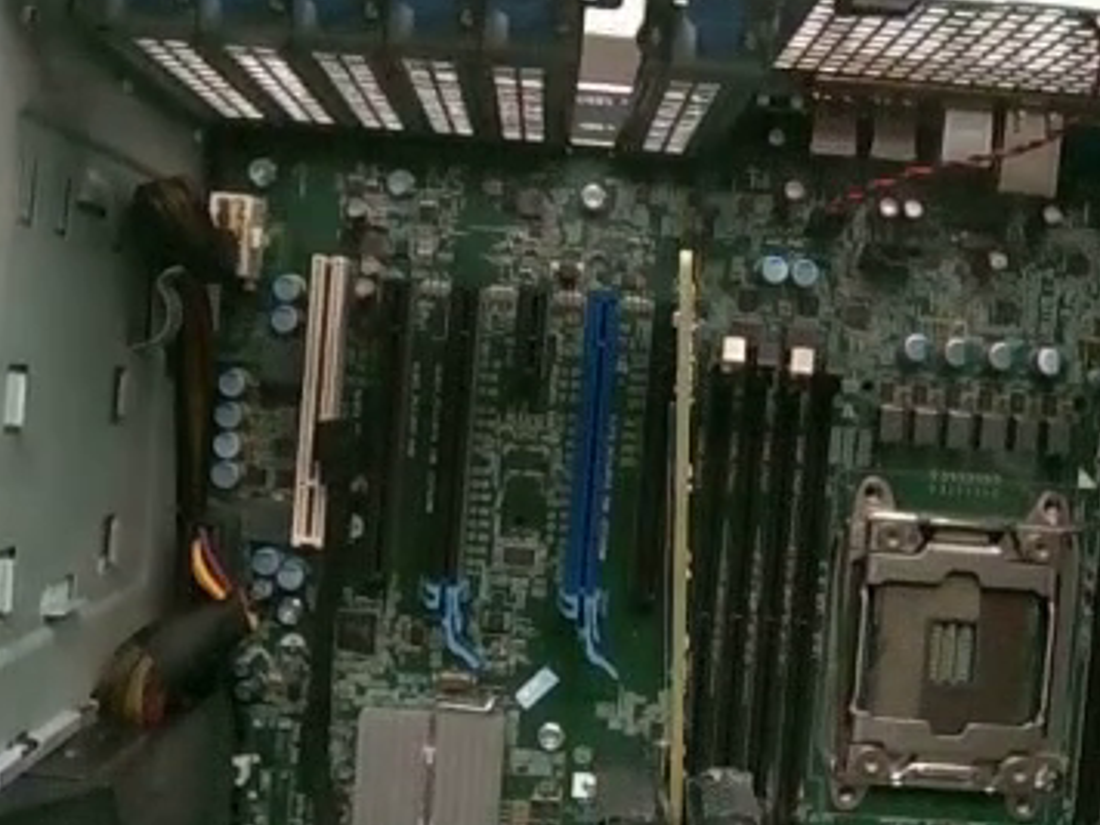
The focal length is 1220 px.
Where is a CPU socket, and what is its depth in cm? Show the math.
Location: (950, 650)
Endpoints: (943, 790), (961, 521)
Size in pixels = √((961 − 943)² + (790 − 521)²) = 270 px
Actual size ≈ 8.2 cm
Distance from the camera = focal length × actual size ÷ size in pixels = 1220 × 8.2 ÷ 270 = 37.1 cm
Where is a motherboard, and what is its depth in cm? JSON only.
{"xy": [780, 465], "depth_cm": 37.0}
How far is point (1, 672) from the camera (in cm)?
25.2
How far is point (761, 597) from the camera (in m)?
0.371
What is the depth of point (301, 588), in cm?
36.9
